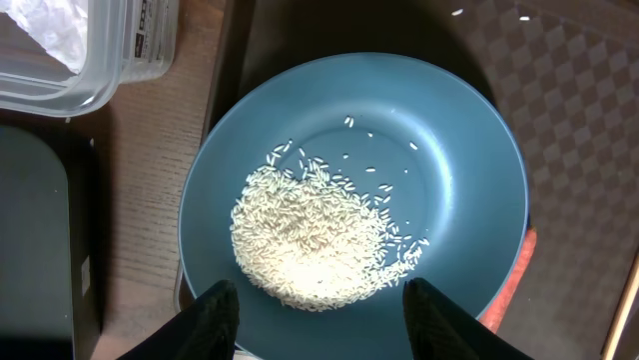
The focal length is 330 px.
Operator: If you want to line up with the light-blue bowl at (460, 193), is it a left or a right move?
Robot: Looks like right.
Operator: How far forward of the tool tip is the light-blue bowl, along the tool axis?
Robot: Approximately 12.6 centimeters.
Operator: Check the distance from my fingertips to the rice at (310, 234).
Robot: That's about 13.0 centimeters.
